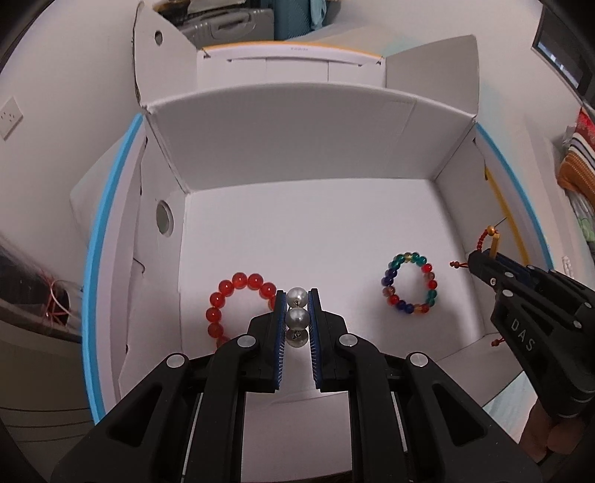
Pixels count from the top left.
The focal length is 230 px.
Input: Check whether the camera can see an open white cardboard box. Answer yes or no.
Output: yes
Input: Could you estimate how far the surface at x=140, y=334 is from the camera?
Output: 11.7 cm
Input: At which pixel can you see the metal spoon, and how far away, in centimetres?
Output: no metal spoon in this image
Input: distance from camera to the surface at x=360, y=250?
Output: 22.1 cm
